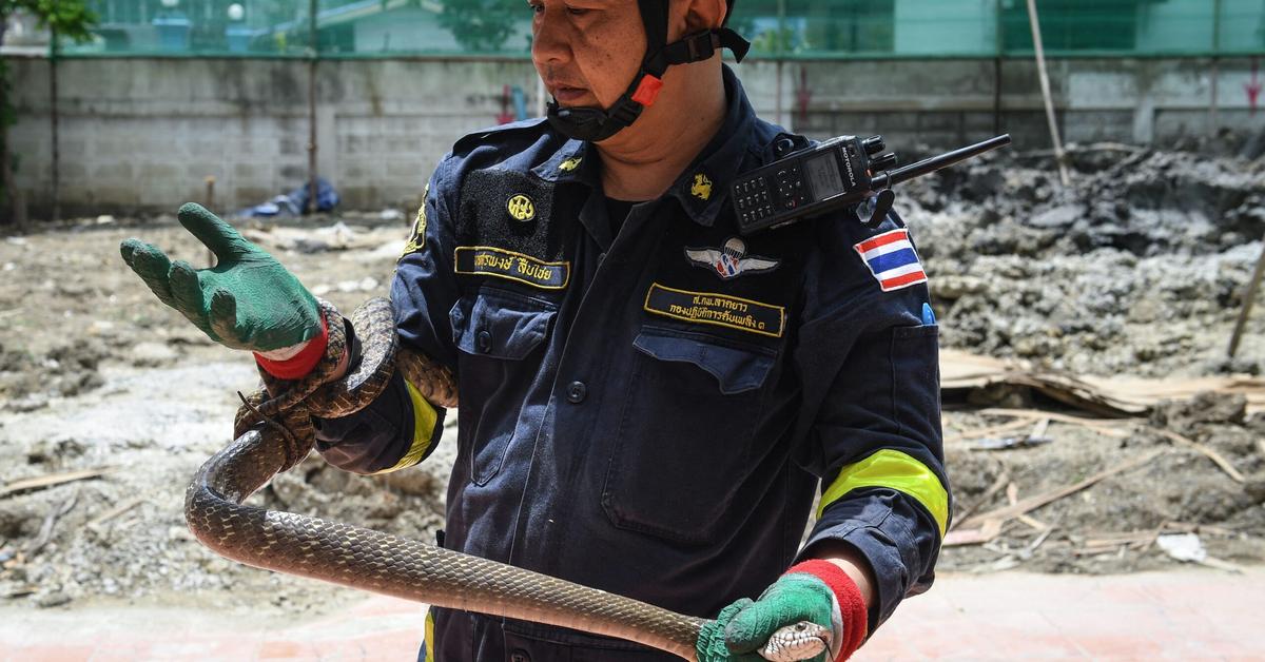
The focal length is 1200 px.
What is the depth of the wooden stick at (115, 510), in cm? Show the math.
Opposite edges: (87, 527), (142, 496)
True size ≈ 27.3 cm
Size in pixels = sqrt((142 - 87)^2 + (527 - 496)^2) = 63 px
Depth = focal length * true size / size in pixels = 1200 * 27.3 / 63 = 520.0 cm
